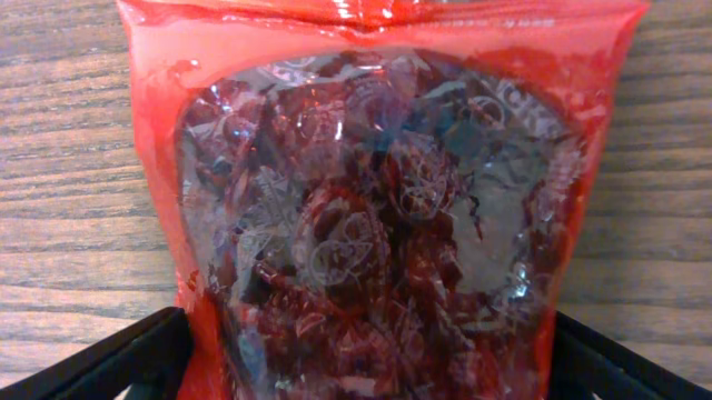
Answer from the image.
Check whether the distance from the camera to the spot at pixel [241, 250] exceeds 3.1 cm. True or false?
True
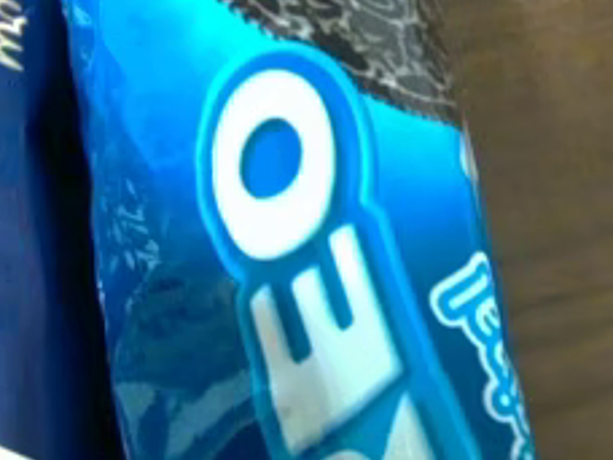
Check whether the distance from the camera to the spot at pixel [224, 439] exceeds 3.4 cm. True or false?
True
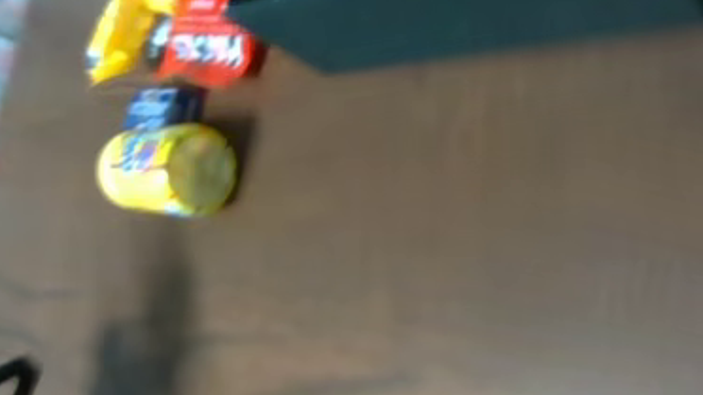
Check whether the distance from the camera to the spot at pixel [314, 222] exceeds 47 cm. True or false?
False
